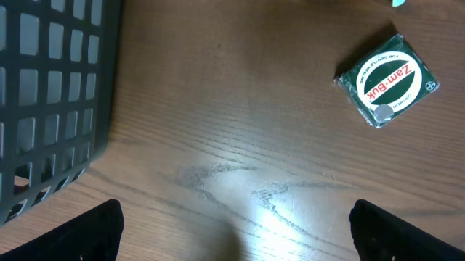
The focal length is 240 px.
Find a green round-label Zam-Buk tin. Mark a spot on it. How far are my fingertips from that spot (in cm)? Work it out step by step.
Where the fingertips would meet: at (232, 214), depth: about 9.5 cm
Green round-label Zam-Buk tin: at (389, 80), depth: about 21.4 cm
Forward = object depth - fingertip depth = 21.4 - 9.5 = 11.9 cm
Right of the fingertips: about 14.3 cm
Down from the fingertips: about -8.0 cm
Total distance = sqrt(forward^2 + right^2 + down^2) = sqrt(11.9^2 + 14.3^2 + (-8.0)^2) = 20.3 cm
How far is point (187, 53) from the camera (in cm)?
26.7
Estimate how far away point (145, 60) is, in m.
0.277
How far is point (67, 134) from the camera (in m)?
0.215
